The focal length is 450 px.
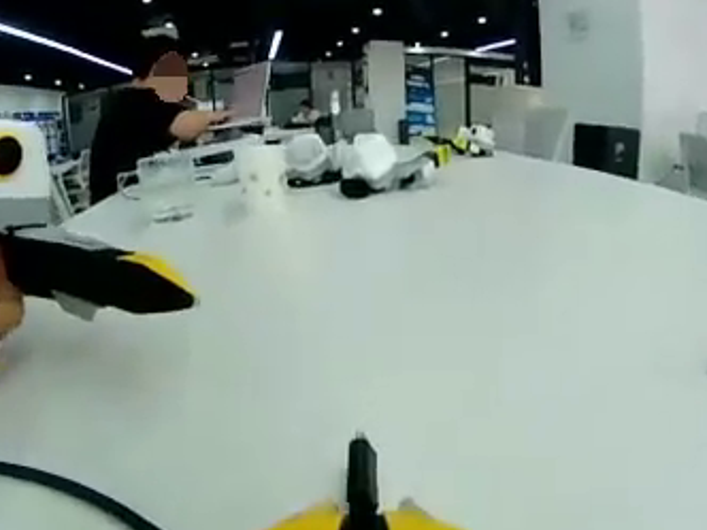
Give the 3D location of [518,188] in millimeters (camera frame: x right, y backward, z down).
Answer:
(283, -732, -135)

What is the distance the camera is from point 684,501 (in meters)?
0.11

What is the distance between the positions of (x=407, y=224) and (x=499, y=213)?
0.13 metres

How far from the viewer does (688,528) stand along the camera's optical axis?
0.10 metres

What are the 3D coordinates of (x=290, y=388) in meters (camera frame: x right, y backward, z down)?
(-0.029, -0.203, 0.057)

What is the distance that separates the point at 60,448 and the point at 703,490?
26.3 cm

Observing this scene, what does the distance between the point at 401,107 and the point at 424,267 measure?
869.6 centimetres

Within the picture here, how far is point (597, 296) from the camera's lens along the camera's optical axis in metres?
0.29

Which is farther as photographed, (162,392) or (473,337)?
(473,337)

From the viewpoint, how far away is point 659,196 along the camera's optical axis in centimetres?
73.1

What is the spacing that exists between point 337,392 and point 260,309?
0.11m

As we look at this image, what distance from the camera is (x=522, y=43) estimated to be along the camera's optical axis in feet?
10.22

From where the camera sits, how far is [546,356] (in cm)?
21.8

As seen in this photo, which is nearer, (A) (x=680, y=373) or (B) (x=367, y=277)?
(A) (x=680, y=373)

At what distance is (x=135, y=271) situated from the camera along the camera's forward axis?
0.659ft

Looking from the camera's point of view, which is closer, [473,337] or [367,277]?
[473,337]

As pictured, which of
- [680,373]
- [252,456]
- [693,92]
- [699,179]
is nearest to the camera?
[252,456]

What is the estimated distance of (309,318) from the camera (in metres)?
0.28

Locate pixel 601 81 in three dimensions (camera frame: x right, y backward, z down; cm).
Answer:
(157.2, -240.1, -120.4)

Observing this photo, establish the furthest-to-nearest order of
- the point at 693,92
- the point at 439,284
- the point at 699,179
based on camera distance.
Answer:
the point at 693,92 > the point at 699,179 > the point at 439,284

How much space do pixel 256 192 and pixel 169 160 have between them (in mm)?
135

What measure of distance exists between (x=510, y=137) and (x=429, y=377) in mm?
1474

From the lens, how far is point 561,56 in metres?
2.73
